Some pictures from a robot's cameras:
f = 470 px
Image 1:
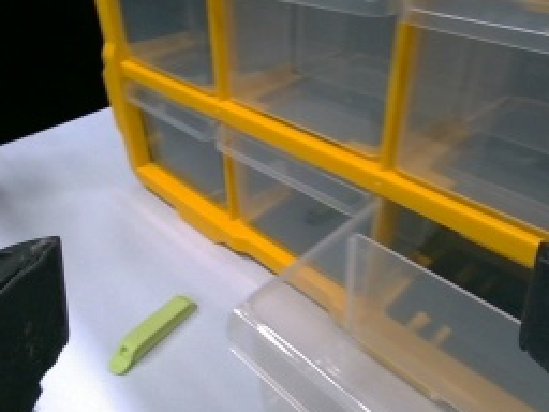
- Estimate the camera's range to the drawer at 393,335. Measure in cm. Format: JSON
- {"answer_cm": 23.7}
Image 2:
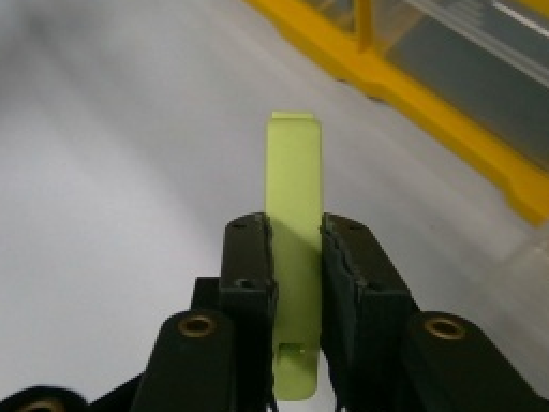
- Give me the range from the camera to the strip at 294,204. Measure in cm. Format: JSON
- {"answer_cm": 9.0}
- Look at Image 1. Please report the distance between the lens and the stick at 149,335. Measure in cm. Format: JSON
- {"answer_cm": 28.5}
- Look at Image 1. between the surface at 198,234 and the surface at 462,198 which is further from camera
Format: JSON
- {"answer": "surface at 198,234"}
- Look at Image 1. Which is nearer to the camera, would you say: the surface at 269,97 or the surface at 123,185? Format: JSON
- {"answer": "surface at 269,97"}
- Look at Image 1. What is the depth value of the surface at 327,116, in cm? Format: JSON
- {"answer_cm": 24.0}
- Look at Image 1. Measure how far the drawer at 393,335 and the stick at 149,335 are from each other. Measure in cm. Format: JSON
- {"answer_cm": 14.7}
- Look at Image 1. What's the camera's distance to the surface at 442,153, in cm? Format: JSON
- {"answer_cm": 20.1}
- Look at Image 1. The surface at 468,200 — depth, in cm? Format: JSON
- {"answer_cm": 20.1}
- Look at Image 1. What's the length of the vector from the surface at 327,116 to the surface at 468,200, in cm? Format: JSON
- {"answer_cm": 8.0}
